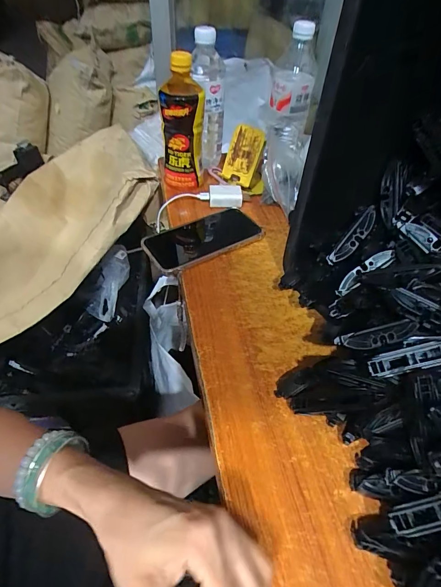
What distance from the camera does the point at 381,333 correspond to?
31.1cm

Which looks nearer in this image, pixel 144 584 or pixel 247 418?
pixel 144 584

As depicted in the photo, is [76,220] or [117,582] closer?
[117,582]

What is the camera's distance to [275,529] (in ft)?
0.859

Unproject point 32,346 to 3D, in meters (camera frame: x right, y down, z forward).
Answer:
(-0.413, 0.118, 0.748)

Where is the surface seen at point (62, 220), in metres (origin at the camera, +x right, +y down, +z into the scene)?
(-0.355, -0.163, 0.763)

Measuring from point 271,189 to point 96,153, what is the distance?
44.5 cm

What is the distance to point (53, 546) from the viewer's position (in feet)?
1.139

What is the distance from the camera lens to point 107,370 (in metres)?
0.734

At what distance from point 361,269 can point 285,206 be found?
0.664 feet

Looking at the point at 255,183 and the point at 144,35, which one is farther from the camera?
the point at 144,35

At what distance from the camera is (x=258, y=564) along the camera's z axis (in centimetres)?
21.4

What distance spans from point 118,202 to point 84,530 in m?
0.545

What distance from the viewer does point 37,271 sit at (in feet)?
2.425

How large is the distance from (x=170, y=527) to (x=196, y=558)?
0.022m

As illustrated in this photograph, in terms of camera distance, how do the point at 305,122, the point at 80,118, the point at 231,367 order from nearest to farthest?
1. the point at 231,367
2. the point at 305,122
3. the point at 80,118

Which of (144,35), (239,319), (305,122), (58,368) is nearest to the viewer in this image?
(239,319)

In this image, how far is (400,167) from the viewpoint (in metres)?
0.373

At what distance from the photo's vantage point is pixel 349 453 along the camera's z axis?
30.4cm

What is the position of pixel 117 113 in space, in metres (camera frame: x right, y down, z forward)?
(-0.383, -0.669, 1.263)

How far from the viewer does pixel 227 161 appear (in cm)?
59.7

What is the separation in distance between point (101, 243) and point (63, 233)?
0.114m

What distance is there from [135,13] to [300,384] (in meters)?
1.806
